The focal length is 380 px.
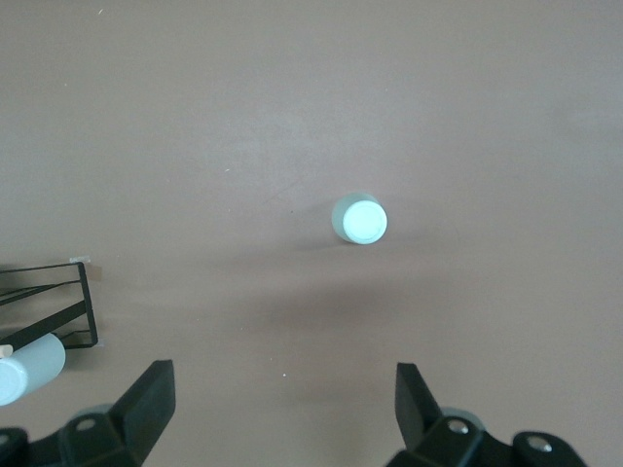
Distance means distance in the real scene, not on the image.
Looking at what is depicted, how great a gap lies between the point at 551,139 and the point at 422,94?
0.204 meters

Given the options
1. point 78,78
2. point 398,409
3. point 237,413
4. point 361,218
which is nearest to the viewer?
point 398,409

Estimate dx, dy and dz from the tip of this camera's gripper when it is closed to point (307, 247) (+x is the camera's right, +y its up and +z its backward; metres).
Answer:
(0.000, 0.041, -0.404)

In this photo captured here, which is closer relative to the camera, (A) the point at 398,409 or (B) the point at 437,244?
(A) the point at 398,409

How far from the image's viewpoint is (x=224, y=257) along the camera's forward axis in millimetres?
566

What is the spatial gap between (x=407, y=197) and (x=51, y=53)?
0.546 meters

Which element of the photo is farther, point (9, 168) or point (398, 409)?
point (9, 168)

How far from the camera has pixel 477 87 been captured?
54.2 cm

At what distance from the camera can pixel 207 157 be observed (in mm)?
546

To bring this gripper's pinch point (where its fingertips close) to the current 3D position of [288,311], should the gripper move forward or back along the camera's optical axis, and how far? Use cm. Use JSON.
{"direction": "forward", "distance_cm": 41.6}

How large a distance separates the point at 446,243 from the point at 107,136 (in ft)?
1.717

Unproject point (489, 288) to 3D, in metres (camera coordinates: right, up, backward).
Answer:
(0.272, -0.083, -0.582)

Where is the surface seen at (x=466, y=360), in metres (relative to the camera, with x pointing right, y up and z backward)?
(0.243, -0.200, -0.596)

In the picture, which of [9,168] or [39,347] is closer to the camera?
[39,347]

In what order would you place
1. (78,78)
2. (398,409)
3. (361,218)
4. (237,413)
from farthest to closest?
(237,413), (78,78), (361,218), (398,409)

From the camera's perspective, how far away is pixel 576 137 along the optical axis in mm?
554

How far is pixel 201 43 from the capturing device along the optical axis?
0.526 metres

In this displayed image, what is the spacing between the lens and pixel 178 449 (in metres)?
0.605

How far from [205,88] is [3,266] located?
0.405 metres

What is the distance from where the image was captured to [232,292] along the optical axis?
0.573 metres

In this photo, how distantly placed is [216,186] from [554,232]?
51.5cm

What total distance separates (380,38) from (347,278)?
0.351 metres

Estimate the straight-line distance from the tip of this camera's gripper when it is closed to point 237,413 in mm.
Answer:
504

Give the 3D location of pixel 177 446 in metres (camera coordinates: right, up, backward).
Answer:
(-0.221, -0.342, -0.604)

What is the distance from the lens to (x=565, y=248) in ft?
1.889

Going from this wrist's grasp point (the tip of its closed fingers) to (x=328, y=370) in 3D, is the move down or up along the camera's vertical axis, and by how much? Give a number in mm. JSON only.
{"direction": "down", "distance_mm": 154}

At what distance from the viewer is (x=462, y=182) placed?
559mm
